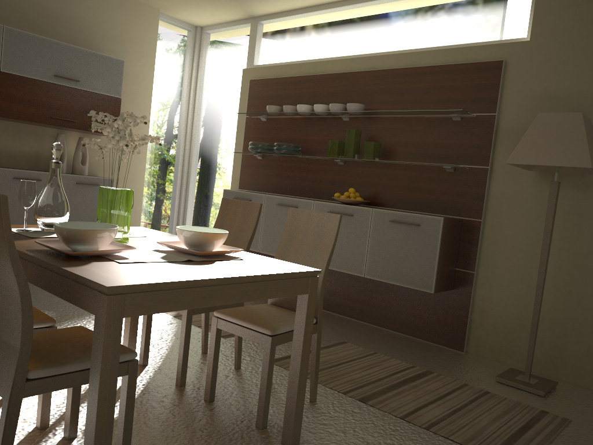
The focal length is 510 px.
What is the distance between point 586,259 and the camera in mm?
3495

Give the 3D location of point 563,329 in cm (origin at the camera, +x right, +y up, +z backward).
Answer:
(186, -74, -358)

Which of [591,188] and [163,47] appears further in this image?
[163,47]

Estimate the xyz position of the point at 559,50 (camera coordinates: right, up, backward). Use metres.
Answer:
(1.86, 1.22, -3.64)

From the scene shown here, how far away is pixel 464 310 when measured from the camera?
4.01m

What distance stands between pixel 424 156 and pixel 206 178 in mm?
3012

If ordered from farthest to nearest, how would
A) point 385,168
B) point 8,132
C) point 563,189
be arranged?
point 8,132 → point 385,168 → point 563,189

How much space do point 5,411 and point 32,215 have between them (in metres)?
3.68

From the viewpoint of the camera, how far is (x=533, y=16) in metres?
3.76

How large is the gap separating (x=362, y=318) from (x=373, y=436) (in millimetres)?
2191

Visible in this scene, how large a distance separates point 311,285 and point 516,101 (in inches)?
100.0

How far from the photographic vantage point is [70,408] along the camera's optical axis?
6.90 ft

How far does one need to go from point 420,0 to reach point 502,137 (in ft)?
4.96

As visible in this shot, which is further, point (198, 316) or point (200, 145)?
point (200, 145)

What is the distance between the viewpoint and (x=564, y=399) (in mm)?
3230

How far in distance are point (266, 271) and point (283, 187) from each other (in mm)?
3294

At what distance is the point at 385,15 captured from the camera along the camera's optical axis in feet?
15.5

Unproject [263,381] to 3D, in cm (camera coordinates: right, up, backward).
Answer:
(-15, -74, -238)

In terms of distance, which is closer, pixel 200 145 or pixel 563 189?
pixel 563 189

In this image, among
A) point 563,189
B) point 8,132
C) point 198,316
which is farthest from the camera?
point 8,132

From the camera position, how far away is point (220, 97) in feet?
20.4

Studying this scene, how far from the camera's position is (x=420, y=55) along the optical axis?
4.34m

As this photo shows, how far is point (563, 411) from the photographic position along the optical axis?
9.96ft
